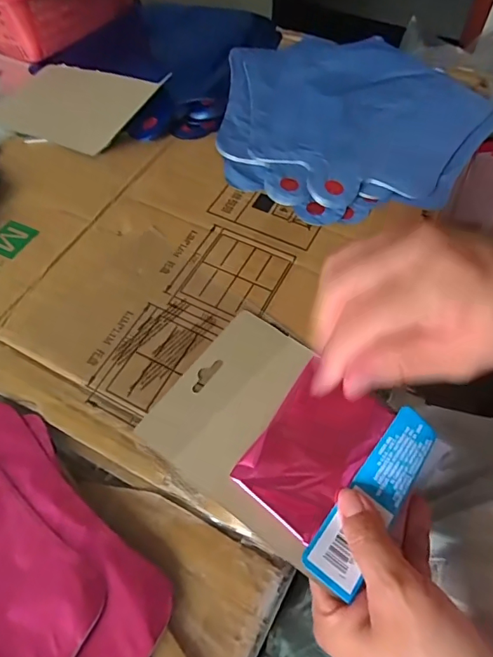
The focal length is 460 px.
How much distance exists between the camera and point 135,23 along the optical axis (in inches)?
22.62

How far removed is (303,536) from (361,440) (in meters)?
0.063

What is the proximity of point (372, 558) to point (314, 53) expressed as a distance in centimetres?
50.0

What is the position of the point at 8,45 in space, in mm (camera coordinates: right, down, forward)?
(-275, -327, 519)

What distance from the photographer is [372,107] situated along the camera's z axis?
17.85 inches

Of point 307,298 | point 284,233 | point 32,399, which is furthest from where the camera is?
point 284,233

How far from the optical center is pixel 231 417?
289mm

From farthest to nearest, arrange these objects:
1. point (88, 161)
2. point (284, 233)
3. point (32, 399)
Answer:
point (88, 161) > point (284, 233) > point (32, 399)

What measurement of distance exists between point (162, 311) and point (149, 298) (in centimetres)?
1.5

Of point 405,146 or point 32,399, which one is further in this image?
point 405,146

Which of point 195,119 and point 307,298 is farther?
point 195,119

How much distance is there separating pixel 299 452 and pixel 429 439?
82 mm

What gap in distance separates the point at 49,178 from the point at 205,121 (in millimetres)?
154

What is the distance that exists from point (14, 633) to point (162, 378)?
5.89 inches

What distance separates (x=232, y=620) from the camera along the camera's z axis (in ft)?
0.776

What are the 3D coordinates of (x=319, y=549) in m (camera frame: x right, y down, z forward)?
(0.038, 0.116, 0.249)

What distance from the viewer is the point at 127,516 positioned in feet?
0.861

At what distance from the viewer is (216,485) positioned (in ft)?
0.878

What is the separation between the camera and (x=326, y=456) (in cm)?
27.3

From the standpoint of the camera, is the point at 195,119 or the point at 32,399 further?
the point at 195,119

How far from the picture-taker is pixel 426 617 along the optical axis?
0.206m

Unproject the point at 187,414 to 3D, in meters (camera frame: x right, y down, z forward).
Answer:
(-0.037, 0.054, 0.290)

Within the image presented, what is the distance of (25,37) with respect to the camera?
19.63 inches
